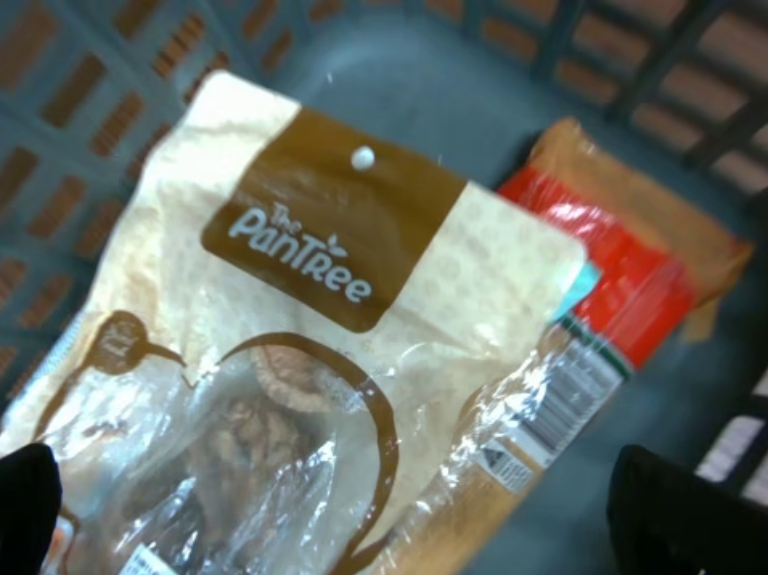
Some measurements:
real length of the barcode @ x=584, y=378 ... 0.05 m
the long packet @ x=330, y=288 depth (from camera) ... 0.17 m
